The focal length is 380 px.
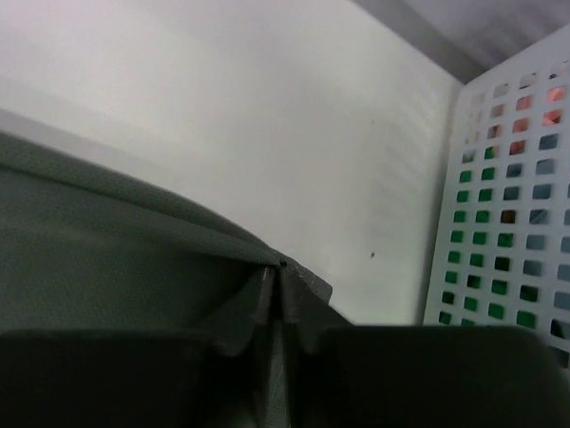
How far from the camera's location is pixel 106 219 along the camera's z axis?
120 millimetres

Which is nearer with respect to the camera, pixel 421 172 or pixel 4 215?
pixel 4 215

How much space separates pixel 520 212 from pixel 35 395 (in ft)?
0.593

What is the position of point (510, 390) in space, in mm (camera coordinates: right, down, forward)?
(18, 14, 30)

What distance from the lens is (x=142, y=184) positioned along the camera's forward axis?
124mm

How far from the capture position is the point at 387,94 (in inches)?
7.58

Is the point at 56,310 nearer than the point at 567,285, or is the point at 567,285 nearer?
the point at 56,310

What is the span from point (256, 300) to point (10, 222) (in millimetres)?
75

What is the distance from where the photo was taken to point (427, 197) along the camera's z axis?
0.211 m

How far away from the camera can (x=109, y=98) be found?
118mm

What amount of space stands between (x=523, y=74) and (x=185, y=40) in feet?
0.498

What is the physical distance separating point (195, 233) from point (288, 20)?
97 mm

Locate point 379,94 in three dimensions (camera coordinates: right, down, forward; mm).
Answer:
(48, -60, 189)

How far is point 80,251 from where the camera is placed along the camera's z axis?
4.61 inches

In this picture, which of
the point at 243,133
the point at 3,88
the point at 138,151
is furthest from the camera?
the point at 243,133

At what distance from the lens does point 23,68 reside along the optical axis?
0.104 metres

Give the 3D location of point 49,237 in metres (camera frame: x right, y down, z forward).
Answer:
(-0.072, 0.007, 0.112)

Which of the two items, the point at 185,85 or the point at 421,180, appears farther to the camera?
the point at 421,180

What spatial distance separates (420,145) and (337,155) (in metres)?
0.062

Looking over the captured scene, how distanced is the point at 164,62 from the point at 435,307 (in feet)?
0.558

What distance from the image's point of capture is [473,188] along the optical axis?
0.620 feet

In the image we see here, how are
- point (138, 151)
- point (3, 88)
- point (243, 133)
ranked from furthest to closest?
1. point (243, 133)
2. point (138, 151)
3. point (3, 88)

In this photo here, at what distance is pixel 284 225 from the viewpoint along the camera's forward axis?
6.24 inches
